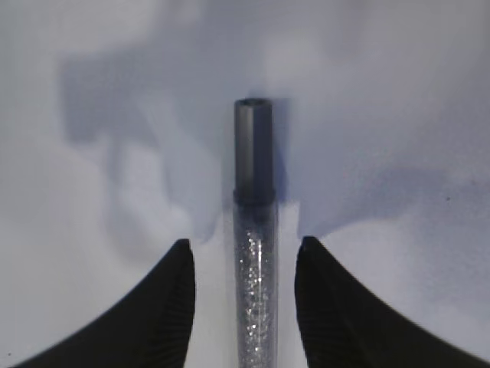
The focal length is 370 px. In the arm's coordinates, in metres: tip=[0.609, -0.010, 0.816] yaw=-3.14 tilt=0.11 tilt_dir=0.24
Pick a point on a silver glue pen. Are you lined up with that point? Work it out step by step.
Silver glue pen: pixel (256, 208)
Going straight down, the gripper lands at: (243, 242)
Error right in the picture: about 0.004 m
Error up in the picture: about 0.012 m
Picture right, in the arm's axes = (cos(yaw), sin(yaw)) = (cos(-3.14), sin(-3.14)) = (-1.000, -0.002)
Picture up, in the arm's axes = (-sin(yaw), cos(yaw)) = (0.002, -1.000)
Move = error right * picture right + error up * picture up = 0.004 * (-1.000, -0.002) + 0.012 * (0.002, -1.000) = (-0.004, -0.012) m
New position = tip + move = (0.609, -0.010) + (-0.004, -0.012) = (0.605, -0.022) m
Length of the move = sqrt((-0.004)^2 + (-0.012)^2) = 0.013 m
Lined up (within 0.02 m)? 0.013 < 0.02, so yes
